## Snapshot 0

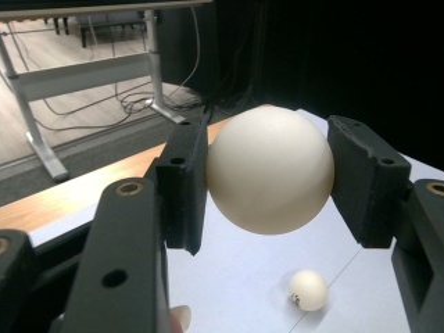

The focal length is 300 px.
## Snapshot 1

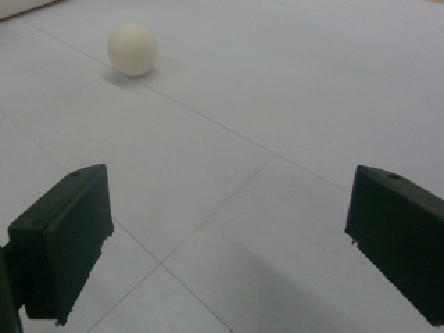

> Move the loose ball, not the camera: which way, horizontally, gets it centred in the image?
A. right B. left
A
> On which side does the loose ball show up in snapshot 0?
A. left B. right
B
